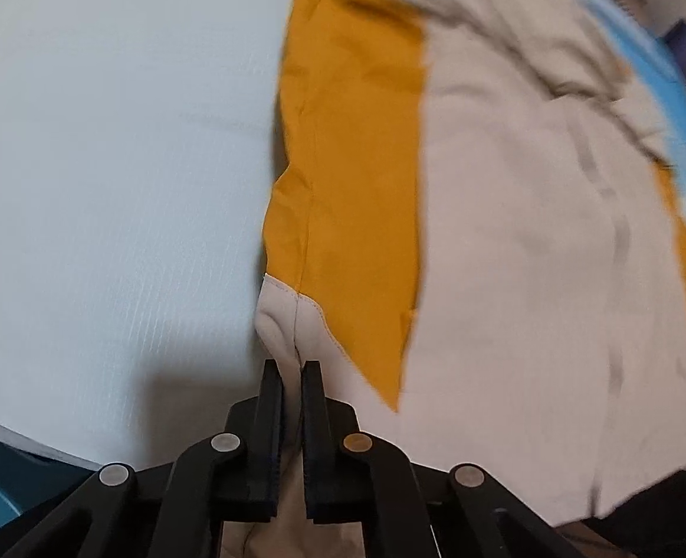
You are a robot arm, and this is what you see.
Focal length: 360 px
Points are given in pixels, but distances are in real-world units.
**Can you estimate how far pixel (407, 267) is from pixel (358, 192)?**
Straight-line distance, pixel (358, 192) to pixel (407, 267): 1.8 inches.

**Distance of pixel (358, 192) from the lens?**
Pixel (358, 192) is at a depth of 7.1 inches.

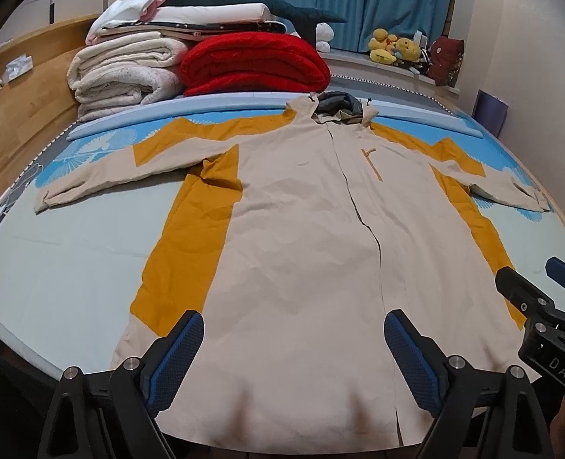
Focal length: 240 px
**Can you estimate how far pixel (493, 286) is from pixel (220, 154)?**
Straight-line distance, pixel (220, 154) to pixel (493, 286): 21.3 inches.

**Distance of pixel (120, 345) from the lens?**
Pixel (120, 345) is at a depth of 8.0 inches.

